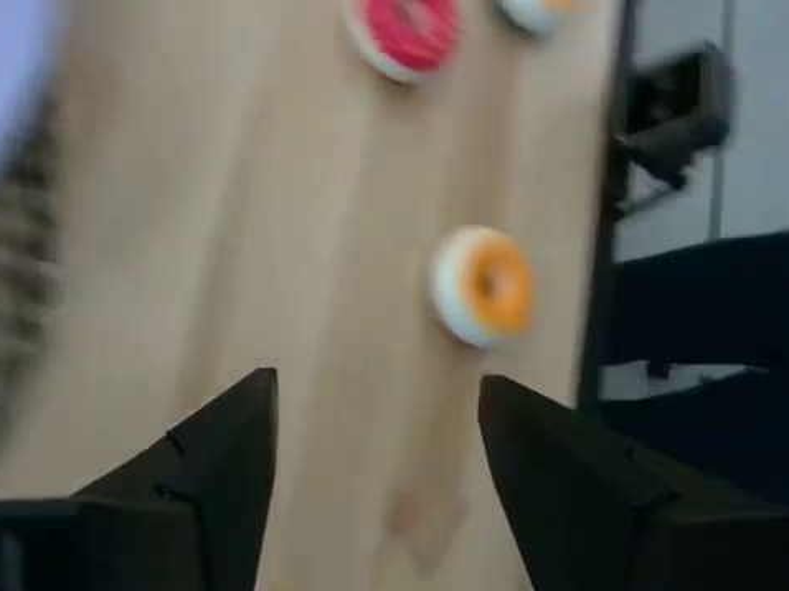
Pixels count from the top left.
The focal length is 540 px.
Operator: Could you tell me how far to the left or right the small orange donut near x=482, y=284 is from the fingers, in centimeters? Use a full sentence.
Robot: Measured sideways from the fingers, the position of the small orange donut near x=482, y=284 is 4.8cm right.
Operator: Distance of the red donut near x=406, y=33 from the lens, in centimeters? Use a full sentence.
Robot: The picture puts the red donut near x=406, y=33 at a depth of 20.8cm.
Operator: Compared with the jaws, is the red donut near x=406, y=33 on the left or the right? Use a full sentence.
Robot: From the hand's current position, the red donut near x=406, y=33 is to the right.
Operator: What's the along-axis gap between the gripper tips and the small orange donut near x=482, y=284, in centimeters? Use a full sentence.
Robot: Only counting the approach direction, the small orange donut near x=482, y=284 is forward of the fingertip plane by 10.9cm.
